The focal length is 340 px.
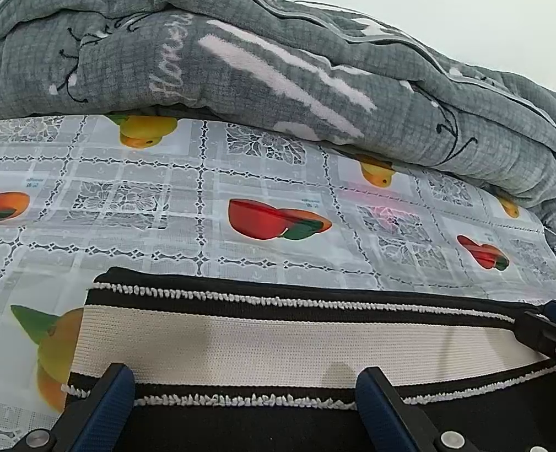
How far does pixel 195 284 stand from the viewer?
0.398 feet

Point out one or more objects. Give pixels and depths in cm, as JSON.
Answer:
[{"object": "fruit-printed tablecloth", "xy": [141, 213], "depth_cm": 23.1}, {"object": "wide cream waistband", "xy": [251, 345], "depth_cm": 11.6}]

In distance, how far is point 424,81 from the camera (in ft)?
1.114

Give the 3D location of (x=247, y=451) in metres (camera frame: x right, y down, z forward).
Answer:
(-0.009, 0.073, 0.093)

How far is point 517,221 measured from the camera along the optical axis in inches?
16.19

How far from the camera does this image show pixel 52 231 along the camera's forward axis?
19.0 centimetres

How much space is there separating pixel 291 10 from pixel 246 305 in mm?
351

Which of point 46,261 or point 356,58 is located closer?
point 46,261

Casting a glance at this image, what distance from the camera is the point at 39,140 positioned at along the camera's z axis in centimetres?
26.0

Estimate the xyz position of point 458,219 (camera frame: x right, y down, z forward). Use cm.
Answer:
(21.5, -1.5, 36.7)

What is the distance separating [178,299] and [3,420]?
0.314 ft

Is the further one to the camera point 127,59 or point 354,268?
point 127,59

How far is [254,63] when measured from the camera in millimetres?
286

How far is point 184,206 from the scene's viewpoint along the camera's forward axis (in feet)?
0.815

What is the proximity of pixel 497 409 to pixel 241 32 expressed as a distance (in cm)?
34.6

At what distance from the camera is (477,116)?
0.358 m

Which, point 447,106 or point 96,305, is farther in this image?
point 447,106

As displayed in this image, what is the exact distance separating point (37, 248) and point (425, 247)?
31.1 cm
